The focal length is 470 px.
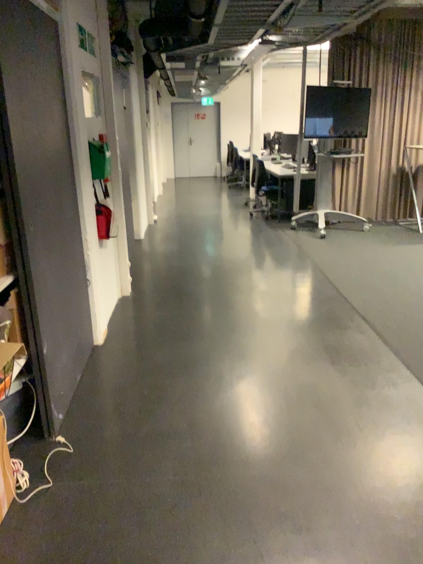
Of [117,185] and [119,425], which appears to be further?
[117,185]

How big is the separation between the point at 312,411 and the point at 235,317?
1.38 metres

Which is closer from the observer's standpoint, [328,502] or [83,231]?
[328,502]

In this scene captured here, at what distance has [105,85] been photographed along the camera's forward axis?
11.6 ft

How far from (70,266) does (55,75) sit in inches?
40.0

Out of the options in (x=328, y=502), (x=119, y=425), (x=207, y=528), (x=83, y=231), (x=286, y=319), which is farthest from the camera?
(x=286, y=319)

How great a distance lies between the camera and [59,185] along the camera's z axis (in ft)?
8.14

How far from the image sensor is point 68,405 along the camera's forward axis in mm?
2594

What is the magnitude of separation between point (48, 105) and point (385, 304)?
3.02m

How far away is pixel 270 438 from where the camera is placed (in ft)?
7.62

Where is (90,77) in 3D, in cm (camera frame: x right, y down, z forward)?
(-80, -132, 314)

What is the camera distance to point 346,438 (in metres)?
2.31

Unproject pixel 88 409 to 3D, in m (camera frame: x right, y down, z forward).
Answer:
(-0.67, 0.73, 2.58)

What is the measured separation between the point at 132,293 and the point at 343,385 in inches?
90.3

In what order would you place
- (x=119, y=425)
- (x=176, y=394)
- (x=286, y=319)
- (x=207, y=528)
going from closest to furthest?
(x=207, y=528) < (x=119, y=425) < (x=176, y=394) < (x=286, y=319)

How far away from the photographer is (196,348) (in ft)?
10.8

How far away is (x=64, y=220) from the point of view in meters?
2.55

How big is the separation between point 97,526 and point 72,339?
108 cm

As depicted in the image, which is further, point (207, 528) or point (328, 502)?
point (328, 502)

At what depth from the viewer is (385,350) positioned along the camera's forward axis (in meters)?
3.20

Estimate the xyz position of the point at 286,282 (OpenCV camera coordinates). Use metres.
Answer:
(0.75, 0.06, 4.63)

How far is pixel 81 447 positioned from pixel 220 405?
761 millimetres

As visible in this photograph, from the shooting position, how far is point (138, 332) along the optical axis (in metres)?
3.56
